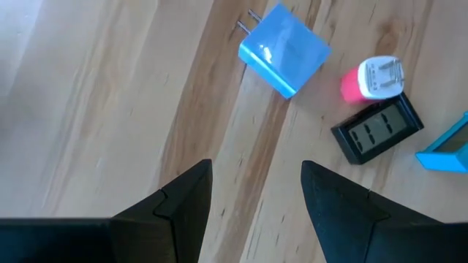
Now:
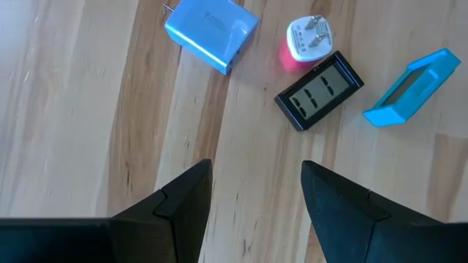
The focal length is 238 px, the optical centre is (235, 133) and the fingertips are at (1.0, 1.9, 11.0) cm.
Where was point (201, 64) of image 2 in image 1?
[263, 84]
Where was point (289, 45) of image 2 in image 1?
[360, 81]
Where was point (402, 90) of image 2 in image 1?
[461, 138]
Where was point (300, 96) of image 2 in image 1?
[359, 130]
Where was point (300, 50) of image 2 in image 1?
[371, 88]
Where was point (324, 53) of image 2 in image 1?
[394, 94]
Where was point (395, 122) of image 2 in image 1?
[453, 169]
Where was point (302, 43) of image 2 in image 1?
[374, 82]
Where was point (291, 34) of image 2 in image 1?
[364, 71]
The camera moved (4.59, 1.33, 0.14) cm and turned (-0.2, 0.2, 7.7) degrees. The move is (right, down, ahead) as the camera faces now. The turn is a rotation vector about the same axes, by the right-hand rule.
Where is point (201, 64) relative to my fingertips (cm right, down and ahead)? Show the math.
Same point in image 1: (263, 84)
Lens distortion: small
Corrected for the turn = (263, 84) rotated by (0.2, -0.2, -7.7) degrees = (255, 80)
Disparity in x = 255 - 201 = 54 px
Pixels from centre = 255 - 235 = 20 px
Depth = (focal length · move right - pixels from centre · move ahead) / disparity = (238 · 4.59 - 20 · 0.14) / 54 = (1092.42 - 2.8) / 54 = 1089.62 / 54 = 20.2 cm
Right of the camera = (x - centre x) · depth / focal length = (201 - 235) · 20.2 / 238 = -2.9 cm
Down from the camera = (y - centre y) · depth / focal length = (64 - 133) · 20.2 / 238 = -5.9 cm
Offset = (right, down, depth) - fingertips = (-2.9, -5.9, 20.2) - (1.0, 1.9, 11.0) = (-3.9, -7.8, 9.2) cm
Between the fingers? no
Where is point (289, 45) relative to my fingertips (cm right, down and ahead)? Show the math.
Same point in image 1: (360, 81)
Lens distortion: small
Corrected for the turn = (360, 81) rotated by (0.2, -0.2, -7.7) degrees = (351, 64)
Disparity in x = 351 - 289 = 62 px
Pixels from centre = 351 - 235 = 116 px
Depth = (focal length · move right - pixels from centre · move ahead) / disparity = (238 · 4.59 - 116 · 0.14) / 62 = (1092.42 - 16.24) / 62 = 1076.18 / 62 = 17.4 cm
Right of the camera = (x - centre x) · depth / focal length = (289 - 235) · 17.4 / 238 = 3.9 cm
Down from the camera = (y - centre y) · depth / focal length = (45 - 133) · 17.4 / 238 = -6.4 cm
Offset = (right, down, depth) - fingertips = (3.9, -6.4, 17.4) - (1.0, 1.9, 11.0) = (2.9, -8.3, 6.4) cm
Between the fingers? no
